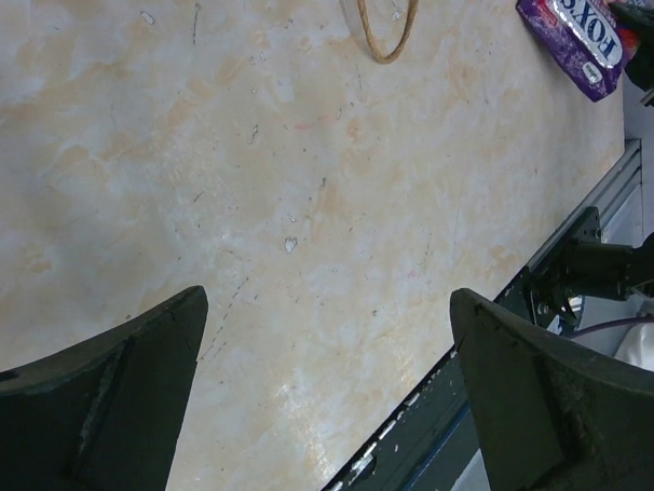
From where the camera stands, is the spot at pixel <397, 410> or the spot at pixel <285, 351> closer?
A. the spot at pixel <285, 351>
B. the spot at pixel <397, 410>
A. the spot at pixel <285, 351>
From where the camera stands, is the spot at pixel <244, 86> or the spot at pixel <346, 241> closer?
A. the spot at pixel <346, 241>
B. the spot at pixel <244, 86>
B. the spot at pixel <244, 86>
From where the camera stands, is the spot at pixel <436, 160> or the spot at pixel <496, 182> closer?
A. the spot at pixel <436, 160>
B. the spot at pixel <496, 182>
A. the spot at pixel <436, 160>
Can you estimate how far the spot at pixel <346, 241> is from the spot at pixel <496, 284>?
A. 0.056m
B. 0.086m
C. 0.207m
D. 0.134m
C. 0.207m
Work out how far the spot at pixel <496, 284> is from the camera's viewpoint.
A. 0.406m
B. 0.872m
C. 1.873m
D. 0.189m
A. 0.406m
